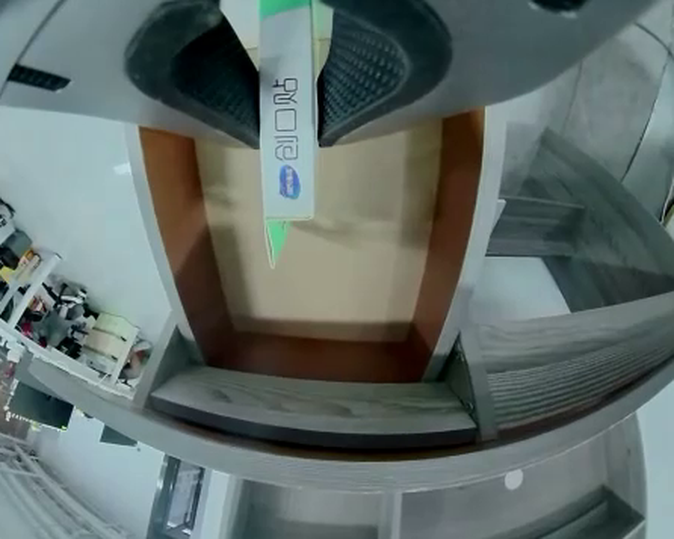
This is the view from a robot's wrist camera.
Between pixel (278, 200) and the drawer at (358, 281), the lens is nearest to pixel (278, 200).
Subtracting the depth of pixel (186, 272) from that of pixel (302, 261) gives 1.7 inches.
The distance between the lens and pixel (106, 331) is 64.9 inches.
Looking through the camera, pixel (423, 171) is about 5.8 inches away.
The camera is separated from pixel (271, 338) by 8.8 inches.
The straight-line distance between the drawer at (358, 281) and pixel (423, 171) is 3.9 inches.
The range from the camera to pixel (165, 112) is 2.0 inches.
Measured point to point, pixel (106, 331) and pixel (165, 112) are 114.6 inches apart.
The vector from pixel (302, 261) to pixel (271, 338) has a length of 3.8 inches.
